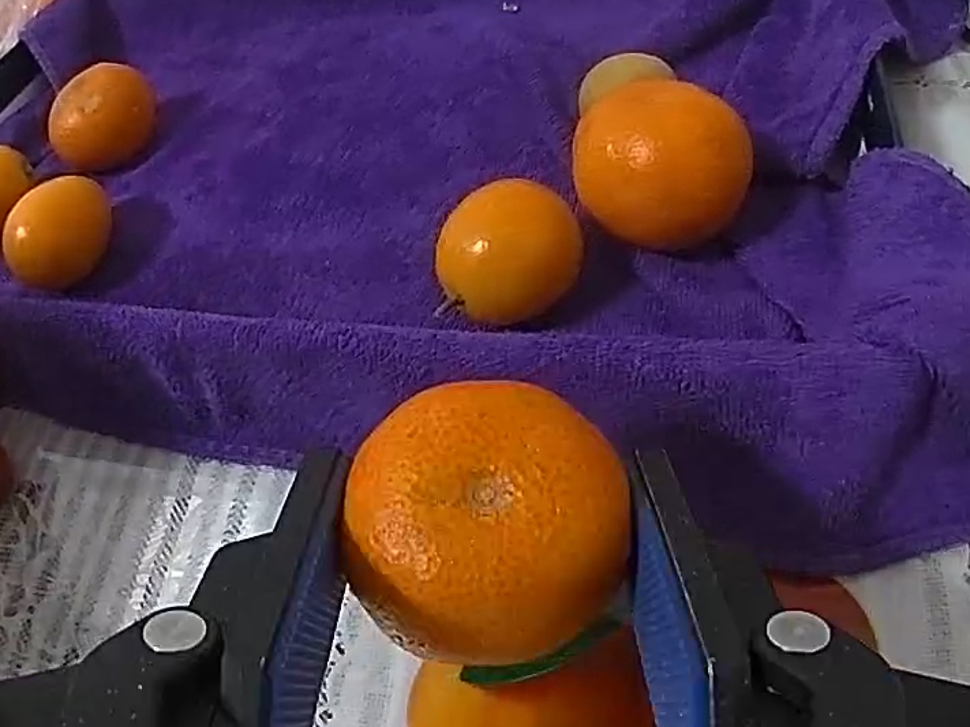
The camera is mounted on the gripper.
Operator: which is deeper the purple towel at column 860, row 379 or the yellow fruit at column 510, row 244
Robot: the yellow fruit
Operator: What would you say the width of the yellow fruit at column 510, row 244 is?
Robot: 3.3 cm
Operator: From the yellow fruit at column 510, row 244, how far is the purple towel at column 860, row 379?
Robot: 7.9 cm
